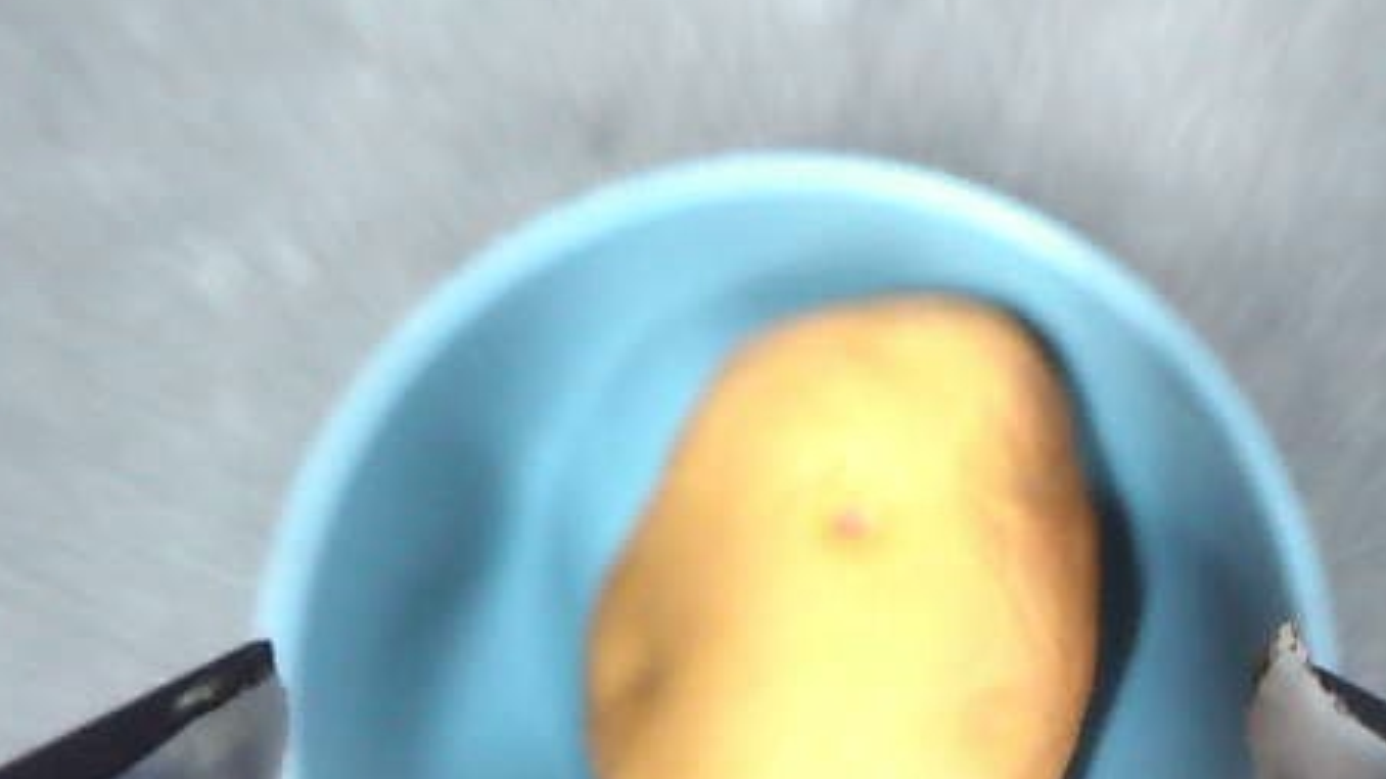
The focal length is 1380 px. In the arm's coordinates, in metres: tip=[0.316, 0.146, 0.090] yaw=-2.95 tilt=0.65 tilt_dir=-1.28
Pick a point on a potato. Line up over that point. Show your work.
Potato: at (844, 651)
Going straight down, the gripper lands at: (784, 696)
Error right in the picture ~ 0.007 m
Error up in the picture ~ 0.006 m
Picture right, in the arm's axes = (cos(yaw), sin(yaw)) = (cos(-2.95), sin(-2.95)) = (-0.982, -0.190)
Picture up, in the arm's axes = (-sin(yaw), cos(yaw)) = (0.190, -0.982)
Move = error right * picture right + error up * picture up = 0.007 * (-0.982, -0.190) + 0.006 * (0.190, -0.982) = (-0.006, -0.007) m
New position = tip + move = (0.316, 0.146) + (-0.006, -0.007) = (0.310, 0.139) m
Distance to move = sqrt((-0.006)**2 + (-0.007)**2) = 0.009 m
Lined up before the move (within 0.02 m)? 0.009 < 0.02, so yes
